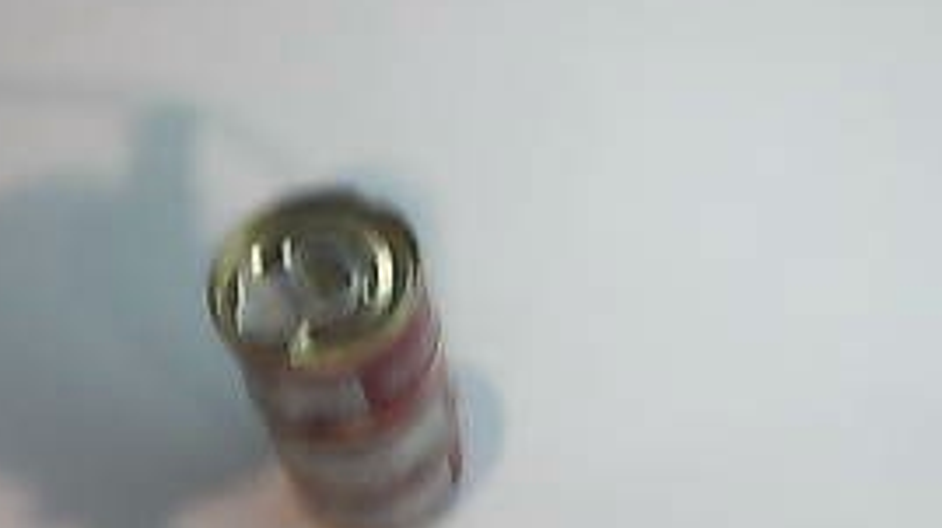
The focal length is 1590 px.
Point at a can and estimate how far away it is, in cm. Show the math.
Pixel: (316, 298)
Edge pixels: (247, 387), (440, 337)
Apparent span = √((440 - 247)² + (387 - 337)²) = 199 px
Real span ≈ 5.1 cm
Depth = focal length × real span / apparent span = 1590 × 5.1 / 199 = 40.7 cm
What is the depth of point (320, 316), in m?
0.406
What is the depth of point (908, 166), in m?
0.571
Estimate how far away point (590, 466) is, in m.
0.501
